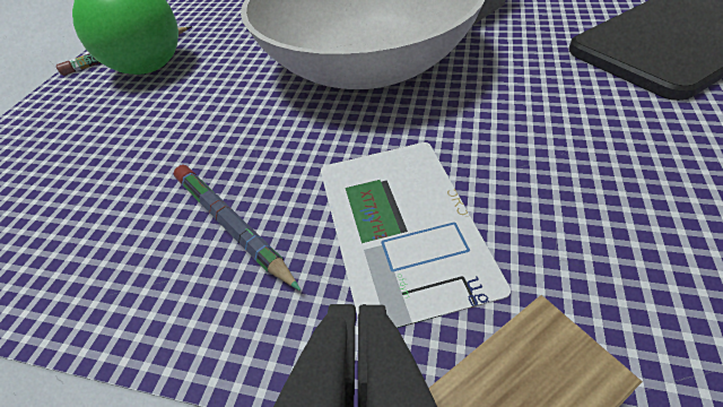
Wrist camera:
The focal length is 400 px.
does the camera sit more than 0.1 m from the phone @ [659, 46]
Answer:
Yes.
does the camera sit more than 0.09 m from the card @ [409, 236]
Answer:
Yes.
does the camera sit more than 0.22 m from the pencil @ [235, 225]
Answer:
No.
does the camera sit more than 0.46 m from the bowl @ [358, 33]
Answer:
No.
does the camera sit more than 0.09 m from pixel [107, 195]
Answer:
Yes.
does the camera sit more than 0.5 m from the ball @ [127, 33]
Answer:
No.
